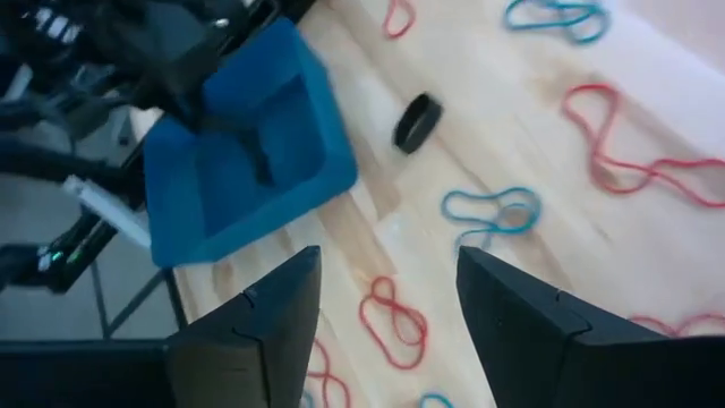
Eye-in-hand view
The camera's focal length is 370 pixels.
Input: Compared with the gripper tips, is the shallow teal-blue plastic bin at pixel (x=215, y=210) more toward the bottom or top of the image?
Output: top
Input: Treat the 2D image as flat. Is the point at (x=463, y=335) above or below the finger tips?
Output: below
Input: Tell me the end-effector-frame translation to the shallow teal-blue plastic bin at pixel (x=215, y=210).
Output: 0.195 m left, 0.117 m down, 0.338 m forward
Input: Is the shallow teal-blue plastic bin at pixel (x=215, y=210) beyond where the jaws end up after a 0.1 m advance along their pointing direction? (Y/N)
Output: Y
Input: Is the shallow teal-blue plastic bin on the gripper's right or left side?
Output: left
